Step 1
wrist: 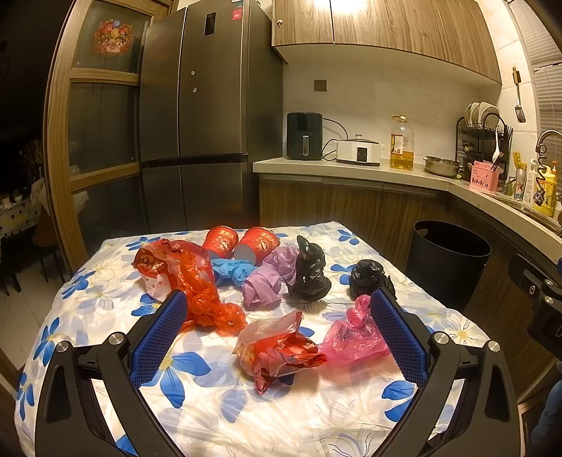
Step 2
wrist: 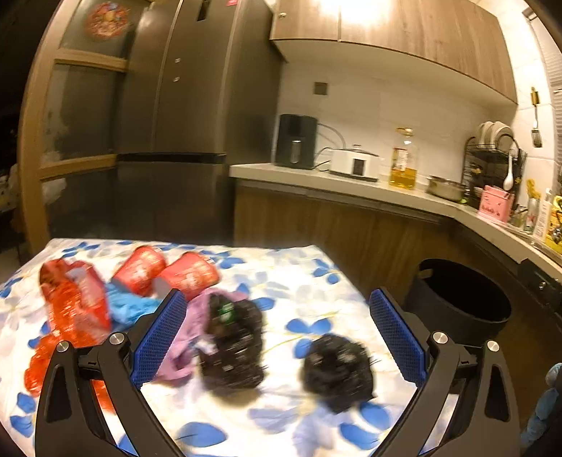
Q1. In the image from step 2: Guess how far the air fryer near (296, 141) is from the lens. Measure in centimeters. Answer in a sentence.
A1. The z-distance from the camera to the air fryer near (296, 141) is 107.6 cm.

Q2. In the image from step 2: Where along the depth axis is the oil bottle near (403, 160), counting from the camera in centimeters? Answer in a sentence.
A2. The range from the camera to the oil bottle near (403, 160) is 100.7 cm.

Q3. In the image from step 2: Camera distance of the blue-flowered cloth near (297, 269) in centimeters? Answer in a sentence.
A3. The blue-flowered cloth near (297, 269) is at a depth of 47.0 cm.

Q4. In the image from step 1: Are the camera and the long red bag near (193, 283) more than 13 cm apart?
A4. Yes

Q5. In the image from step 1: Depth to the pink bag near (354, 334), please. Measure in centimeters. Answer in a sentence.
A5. The picture puts the pink bag near (354, 334) at a depth of 22.9 cm.

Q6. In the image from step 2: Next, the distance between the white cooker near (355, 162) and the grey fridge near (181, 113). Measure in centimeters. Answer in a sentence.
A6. distance from the white cooker near (355, 162) to the grey fridge near (181, 113) is roughly 80.8 cm

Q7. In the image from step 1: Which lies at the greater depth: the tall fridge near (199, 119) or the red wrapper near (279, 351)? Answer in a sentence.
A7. Of the tall fridge near (199, 119) and the red wrapper near (279, 351), the more distant from the viewpoint is the tall fridge.

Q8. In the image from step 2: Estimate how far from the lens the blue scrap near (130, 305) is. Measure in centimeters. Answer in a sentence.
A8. The blue scrap near (130, 305) sits 20.6 cm from the camera.

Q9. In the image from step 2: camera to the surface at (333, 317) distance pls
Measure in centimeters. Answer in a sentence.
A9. The estimated depth of the surface at (333, 317) from the camera is 31.9 cm.

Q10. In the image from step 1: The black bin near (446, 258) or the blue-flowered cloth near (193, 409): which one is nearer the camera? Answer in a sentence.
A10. The black bin near (446, 258) and the blue-flowered cloth near (193, 409) differ in depth, and the closer of them is the blue-flowered cloth.

